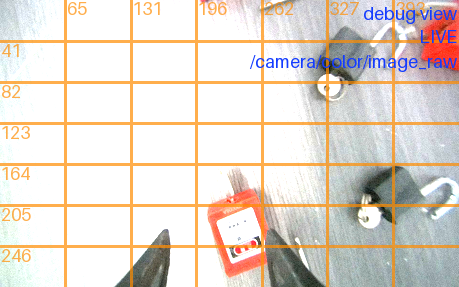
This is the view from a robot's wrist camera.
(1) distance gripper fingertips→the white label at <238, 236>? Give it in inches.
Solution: 1.1 inches.
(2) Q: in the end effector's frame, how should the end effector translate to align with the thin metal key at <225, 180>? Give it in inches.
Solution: Right 0.3 inches / up 0.1 inches.
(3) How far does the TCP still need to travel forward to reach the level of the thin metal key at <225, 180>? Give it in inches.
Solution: 1.8 inches.
